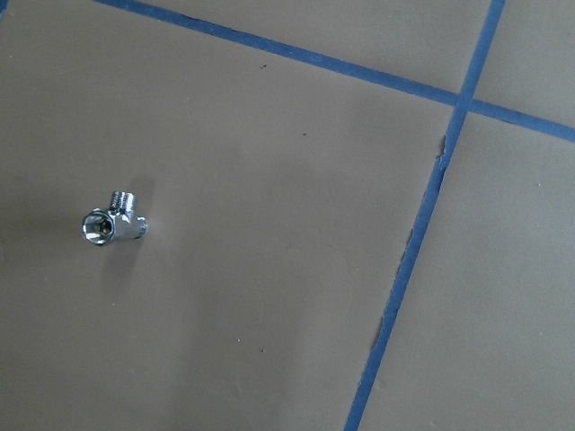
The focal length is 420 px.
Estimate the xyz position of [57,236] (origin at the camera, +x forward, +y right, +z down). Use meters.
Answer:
(0.355, -0.197, 0.019)

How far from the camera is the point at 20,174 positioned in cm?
35.9

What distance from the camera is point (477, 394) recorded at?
0.318m

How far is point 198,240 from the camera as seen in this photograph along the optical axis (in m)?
0.342

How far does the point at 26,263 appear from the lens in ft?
1.171

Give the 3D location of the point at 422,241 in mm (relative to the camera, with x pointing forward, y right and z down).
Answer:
(324, 105, 21)

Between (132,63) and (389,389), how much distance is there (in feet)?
1.113

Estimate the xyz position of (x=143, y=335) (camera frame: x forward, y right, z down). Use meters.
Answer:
(0.345, -0.121, 0.101)

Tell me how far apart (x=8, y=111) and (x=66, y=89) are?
2.23 inches

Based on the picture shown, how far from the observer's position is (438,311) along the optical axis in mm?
322

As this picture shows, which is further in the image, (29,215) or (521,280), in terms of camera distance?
(29,215)

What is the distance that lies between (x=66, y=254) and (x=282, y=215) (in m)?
0.189

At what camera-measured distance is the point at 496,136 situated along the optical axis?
1.049ft

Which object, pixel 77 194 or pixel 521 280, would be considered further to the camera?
pixel 77 194

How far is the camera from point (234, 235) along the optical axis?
1.113ft

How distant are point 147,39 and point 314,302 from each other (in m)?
0.258

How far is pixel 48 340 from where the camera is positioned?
353 millimetres

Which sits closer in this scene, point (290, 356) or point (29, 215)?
point (290, 356)

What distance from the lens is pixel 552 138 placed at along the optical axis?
0.315 m

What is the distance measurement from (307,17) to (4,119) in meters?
0.276

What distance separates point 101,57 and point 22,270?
0.195m
